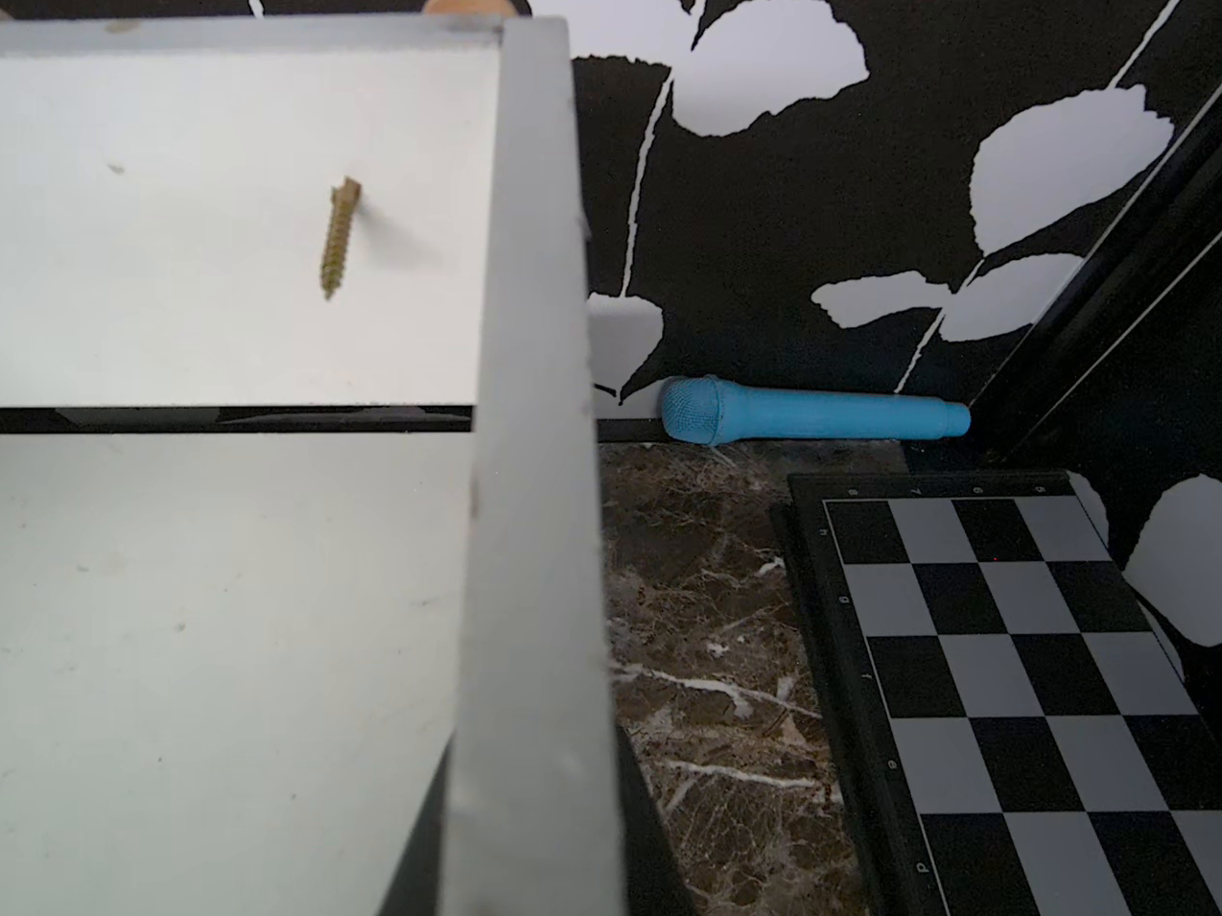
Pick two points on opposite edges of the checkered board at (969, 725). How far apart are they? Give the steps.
True span ≈ 18.7 cm
Edges: (838, 757), (1177, 675)
Span in the image = √((1177 - 838)² + (757 - 675)²) = 349 px
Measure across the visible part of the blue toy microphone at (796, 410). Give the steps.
True span ≈ 23.7 cm
Edges: (660, 410), (968, 410)
Span in the image = 968 - 660 = 308 px
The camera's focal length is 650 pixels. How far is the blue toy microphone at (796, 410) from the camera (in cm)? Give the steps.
Depth = focal length × true span / span in the image = 650 × 23.7 / 308 = 50.0 cm
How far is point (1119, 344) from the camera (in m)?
0.411
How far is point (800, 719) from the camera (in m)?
0.373
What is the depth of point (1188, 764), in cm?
31.9
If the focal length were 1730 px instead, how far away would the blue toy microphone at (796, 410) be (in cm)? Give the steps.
Depth = focal length × true span / span in the image = 1730 × 23.7 / 308 = 133.1 cm
